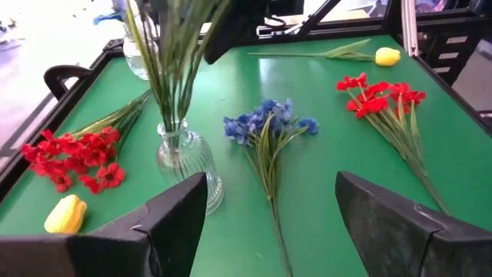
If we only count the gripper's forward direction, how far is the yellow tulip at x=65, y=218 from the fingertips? ~0.148 meters
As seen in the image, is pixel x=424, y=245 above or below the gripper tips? below
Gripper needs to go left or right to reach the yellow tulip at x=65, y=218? left
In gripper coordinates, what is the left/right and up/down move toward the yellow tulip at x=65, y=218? left by 0.230 meters, down by 0.132 meters
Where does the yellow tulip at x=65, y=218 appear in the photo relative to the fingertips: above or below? below
